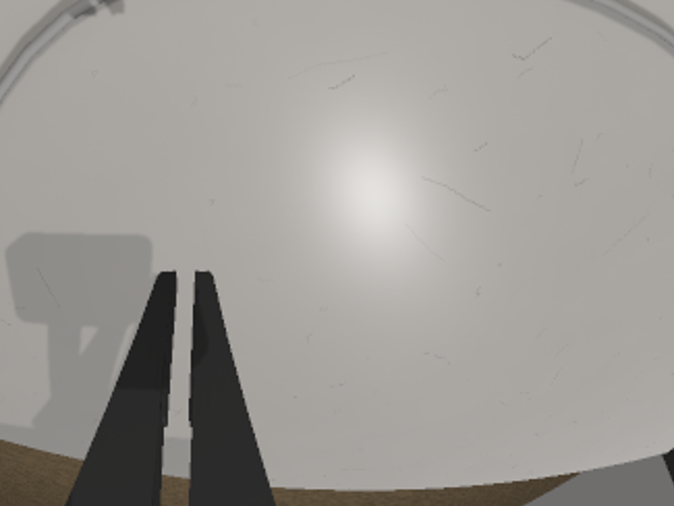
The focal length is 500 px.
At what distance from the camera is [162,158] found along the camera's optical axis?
0.155 metres

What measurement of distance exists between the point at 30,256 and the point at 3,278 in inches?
0.92

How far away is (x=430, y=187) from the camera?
18.5 centimetres

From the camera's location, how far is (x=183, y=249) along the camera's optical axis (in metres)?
0.185

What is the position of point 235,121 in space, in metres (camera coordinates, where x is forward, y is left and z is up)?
(0.150, 0.031, 0.041)

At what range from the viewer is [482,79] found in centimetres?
15.6

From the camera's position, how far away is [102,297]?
0.650 ft

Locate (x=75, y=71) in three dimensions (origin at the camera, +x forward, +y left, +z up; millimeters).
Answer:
(127, 76, 53)

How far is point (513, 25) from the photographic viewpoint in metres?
0.144

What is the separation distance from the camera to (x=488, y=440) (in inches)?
15.70

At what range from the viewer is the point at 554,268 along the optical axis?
239 millimetres

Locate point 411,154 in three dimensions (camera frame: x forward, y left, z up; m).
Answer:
(0.172, -0.026, 0.033)

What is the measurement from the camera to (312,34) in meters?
0.134
